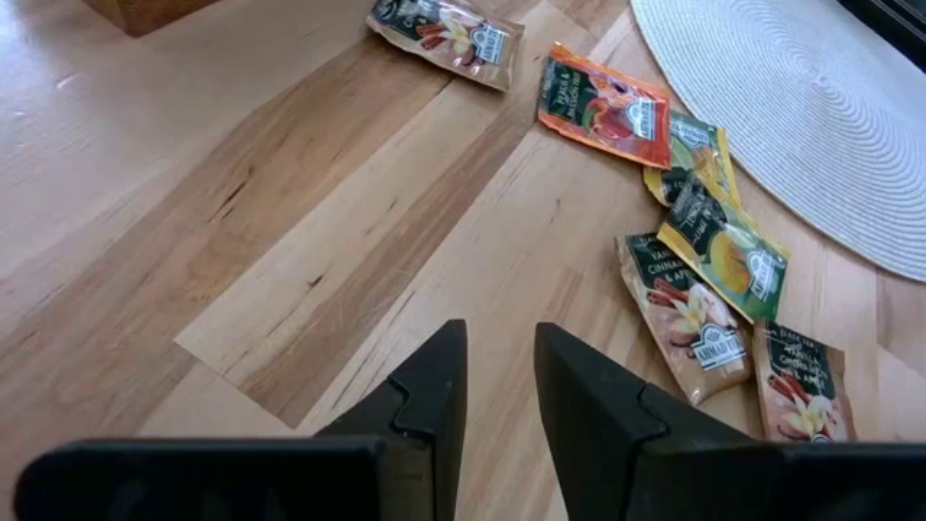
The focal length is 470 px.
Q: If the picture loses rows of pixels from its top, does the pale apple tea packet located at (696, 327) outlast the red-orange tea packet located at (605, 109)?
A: Yes.
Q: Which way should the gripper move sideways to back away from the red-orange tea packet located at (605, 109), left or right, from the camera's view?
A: Left.
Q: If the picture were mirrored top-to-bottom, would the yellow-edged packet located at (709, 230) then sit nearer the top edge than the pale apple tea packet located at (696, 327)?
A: No.
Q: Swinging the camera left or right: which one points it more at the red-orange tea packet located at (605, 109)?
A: Right.
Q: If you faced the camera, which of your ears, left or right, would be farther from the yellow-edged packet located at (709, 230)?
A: Right.
